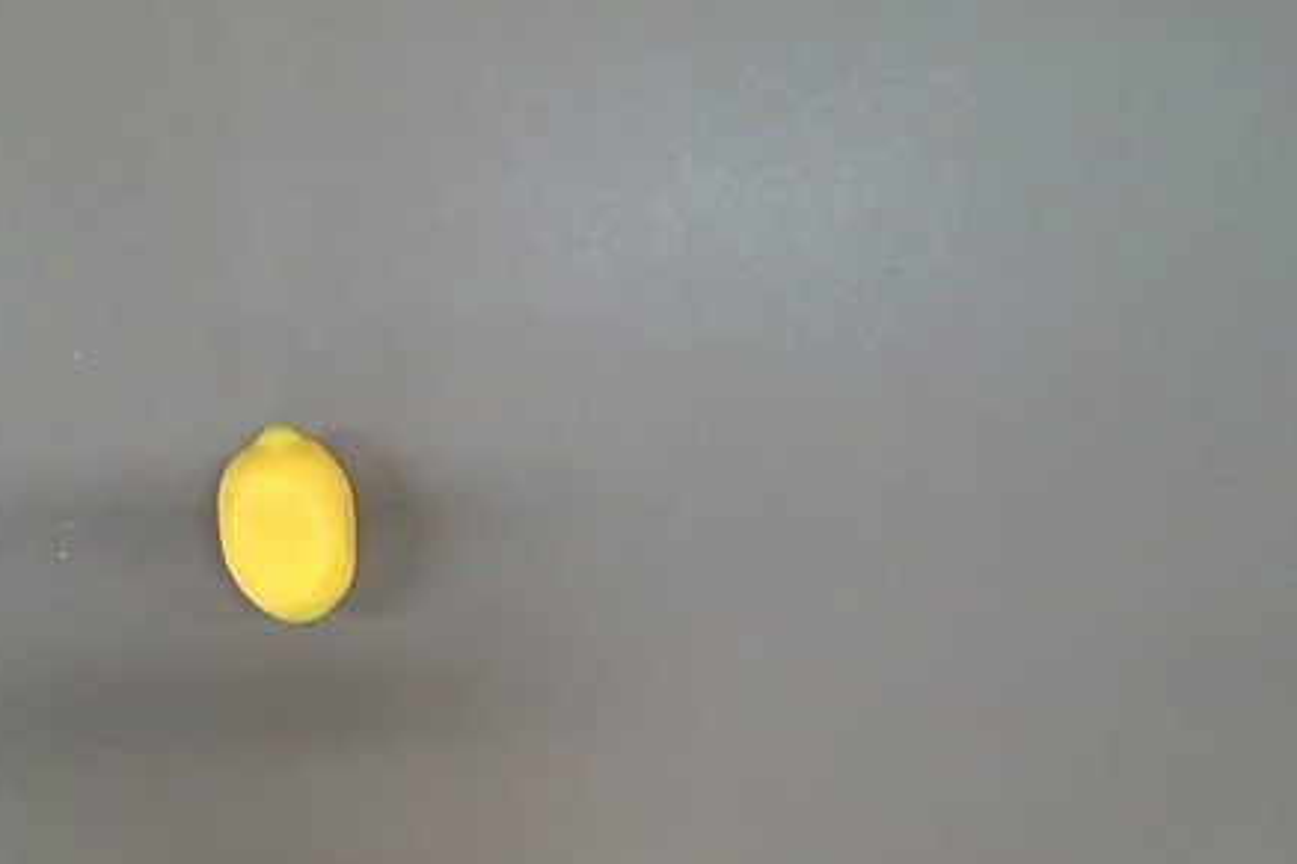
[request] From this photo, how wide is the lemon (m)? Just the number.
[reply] 0.06
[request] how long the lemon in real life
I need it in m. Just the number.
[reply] 0.09
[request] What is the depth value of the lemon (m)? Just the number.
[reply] 0.51
